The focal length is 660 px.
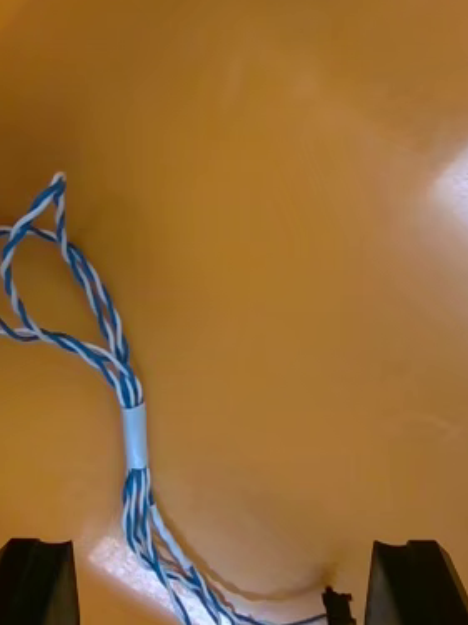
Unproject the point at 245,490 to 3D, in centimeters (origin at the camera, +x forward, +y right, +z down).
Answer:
(18.9, 0.3, 4.9)

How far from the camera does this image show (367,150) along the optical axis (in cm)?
15.3

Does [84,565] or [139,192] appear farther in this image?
[84,565]

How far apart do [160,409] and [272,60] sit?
9.4 centimetres

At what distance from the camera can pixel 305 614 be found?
8.17 inches

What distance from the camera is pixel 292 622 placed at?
0.684ft

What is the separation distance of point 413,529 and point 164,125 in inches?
5.27

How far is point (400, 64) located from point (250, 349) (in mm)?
79

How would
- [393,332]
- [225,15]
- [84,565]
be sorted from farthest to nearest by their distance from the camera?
[84,565] > [393,332] > [225,15]

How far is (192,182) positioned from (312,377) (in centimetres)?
6.1

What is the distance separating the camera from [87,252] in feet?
0.527

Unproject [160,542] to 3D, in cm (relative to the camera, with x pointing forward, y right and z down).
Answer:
(19.4, -2.1, 6.5)

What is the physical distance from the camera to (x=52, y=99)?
146 millimetres

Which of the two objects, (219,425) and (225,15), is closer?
(225,15)

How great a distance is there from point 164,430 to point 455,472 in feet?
0.269

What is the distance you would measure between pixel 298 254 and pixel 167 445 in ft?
0.210

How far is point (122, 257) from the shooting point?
161 millimetres

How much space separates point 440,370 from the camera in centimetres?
17.7

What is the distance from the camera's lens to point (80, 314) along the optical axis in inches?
6.56

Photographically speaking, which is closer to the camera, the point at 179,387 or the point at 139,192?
the point at 139,192

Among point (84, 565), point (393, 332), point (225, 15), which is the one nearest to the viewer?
point (225, 15)

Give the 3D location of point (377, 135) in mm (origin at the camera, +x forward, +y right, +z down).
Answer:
(152, 34, -42)

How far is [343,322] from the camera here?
170mm
